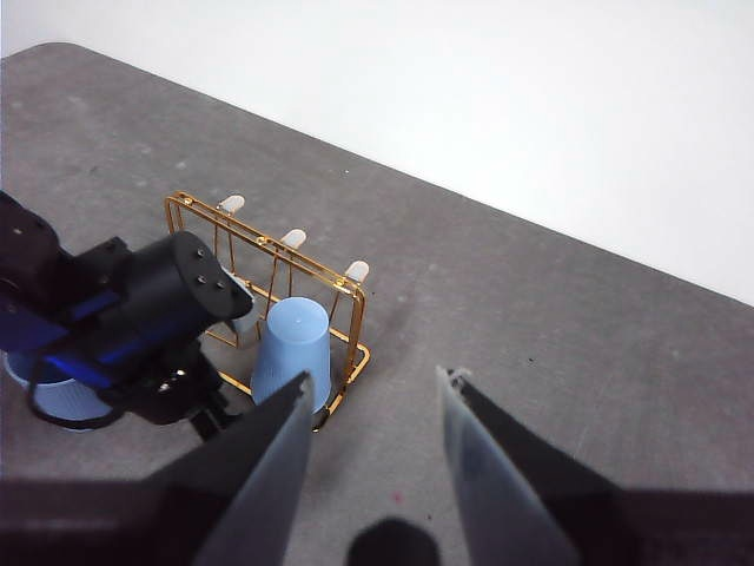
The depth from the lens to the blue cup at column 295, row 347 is 46.6 centimeters.
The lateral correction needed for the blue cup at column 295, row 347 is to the left.
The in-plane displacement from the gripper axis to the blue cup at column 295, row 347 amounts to 7.9 centimeters left and 15.0 centimeters down.
